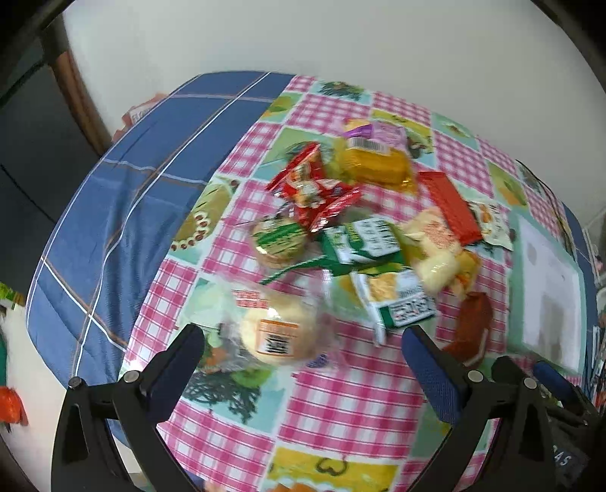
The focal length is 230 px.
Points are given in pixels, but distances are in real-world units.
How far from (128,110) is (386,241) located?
0.99m

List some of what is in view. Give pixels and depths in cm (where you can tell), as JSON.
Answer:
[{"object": "yellow packet", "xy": [373, 163], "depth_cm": 24.5}, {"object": "blue cloth", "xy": [113, 197], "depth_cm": 25.5}, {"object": "clear-wrapped pale bun", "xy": [274, 329]}]

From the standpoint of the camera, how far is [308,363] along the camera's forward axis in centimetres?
15.5

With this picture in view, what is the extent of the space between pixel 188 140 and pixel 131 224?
0.555 ft

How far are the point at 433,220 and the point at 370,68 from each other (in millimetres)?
376

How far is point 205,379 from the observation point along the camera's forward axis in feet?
0.56

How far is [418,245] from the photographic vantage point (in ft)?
0.78

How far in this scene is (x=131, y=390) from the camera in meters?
0.05

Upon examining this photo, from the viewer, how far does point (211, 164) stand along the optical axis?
283mm

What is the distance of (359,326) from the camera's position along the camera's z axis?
0.20 metres

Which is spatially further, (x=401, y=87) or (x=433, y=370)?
(x=401, y=87)

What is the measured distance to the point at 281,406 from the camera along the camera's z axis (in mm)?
164

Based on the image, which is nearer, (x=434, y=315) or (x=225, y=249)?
(x=434, y=315)

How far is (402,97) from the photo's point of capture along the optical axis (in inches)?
14.63

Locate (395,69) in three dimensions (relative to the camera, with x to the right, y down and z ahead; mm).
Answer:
(190, -389, 326)

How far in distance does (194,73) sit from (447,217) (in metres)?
0.71

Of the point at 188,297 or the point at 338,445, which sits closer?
the point at 338,445

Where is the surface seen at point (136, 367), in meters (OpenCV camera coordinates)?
(-0.161, 0.104, 0.166)
